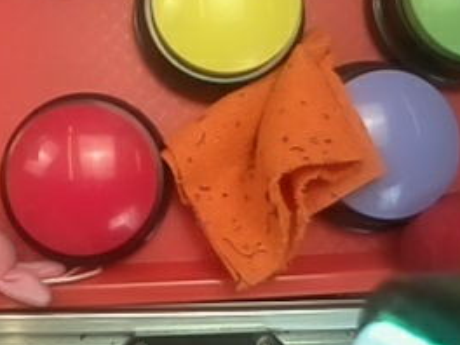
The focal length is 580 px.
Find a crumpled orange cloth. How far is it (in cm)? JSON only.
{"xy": [274, 164], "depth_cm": 24.9}
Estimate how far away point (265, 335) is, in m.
0.273
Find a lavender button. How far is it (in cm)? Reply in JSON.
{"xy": [403, 138], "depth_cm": 26.8}
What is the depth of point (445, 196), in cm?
27.7
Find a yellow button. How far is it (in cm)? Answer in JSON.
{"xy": [223, 6], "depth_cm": 26.9}
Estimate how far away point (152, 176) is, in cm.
27.3
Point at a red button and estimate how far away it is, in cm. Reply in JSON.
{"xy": [84, 178], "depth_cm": 26.5}
